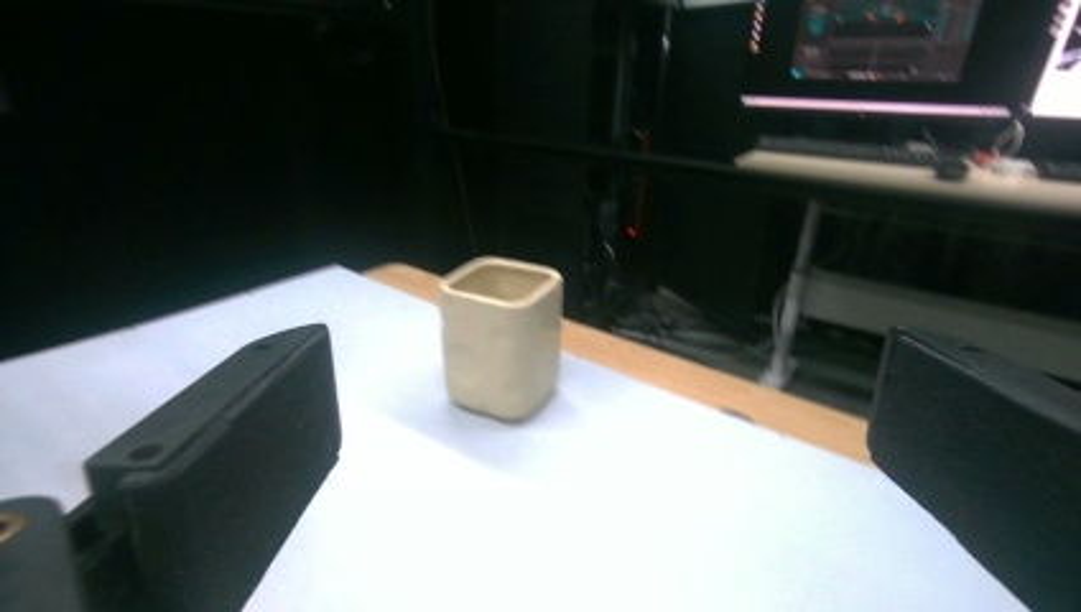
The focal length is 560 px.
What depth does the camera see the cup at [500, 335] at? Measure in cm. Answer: 41.2 cm or so.
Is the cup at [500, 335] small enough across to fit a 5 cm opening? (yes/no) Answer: no
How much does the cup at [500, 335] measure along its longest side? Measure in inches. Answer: Somewhere around 5.4 in.
